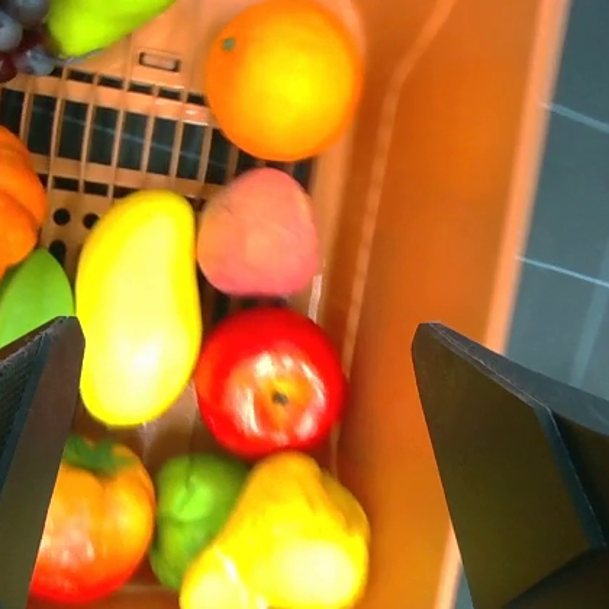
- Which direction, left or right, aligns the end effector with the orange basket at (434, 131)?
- Right.
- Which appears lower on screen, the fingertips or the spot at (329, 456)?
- The spot at (329, 456).
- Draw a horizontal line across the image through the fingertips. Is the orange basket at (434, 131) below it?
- No.
